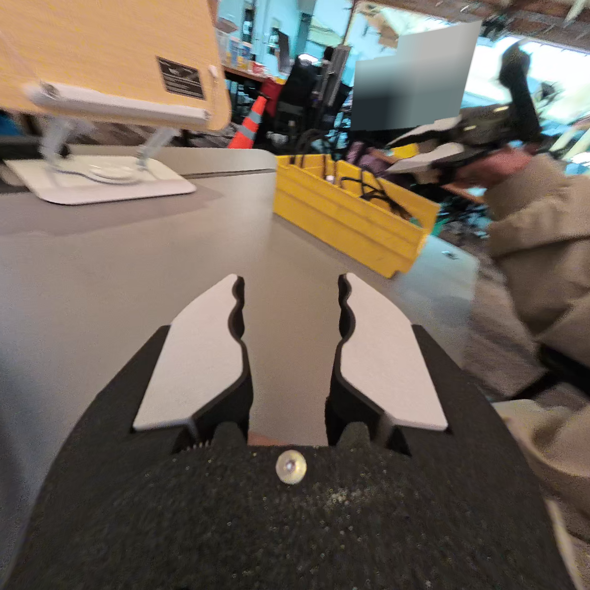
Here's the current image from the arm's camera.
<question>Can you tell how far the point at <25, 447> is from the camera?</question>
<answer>152 millimeters</answer>
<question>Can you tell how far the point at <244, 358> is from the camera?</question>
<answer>78 millimeters</answer>
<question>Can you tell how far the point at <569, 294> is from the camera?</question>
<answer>309 millimeters</answer>
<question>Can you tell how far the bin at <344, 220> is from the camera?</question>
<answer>423 millimeters</answer>
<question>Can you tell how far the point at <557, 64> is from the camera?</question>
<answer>4297 millimeters</answer>
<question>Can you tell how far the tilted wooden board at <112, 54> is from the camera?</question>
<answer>297 millimeters</answer>
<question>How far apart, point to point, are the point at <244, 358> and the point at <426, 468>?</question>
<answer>53 millimeters</answer>
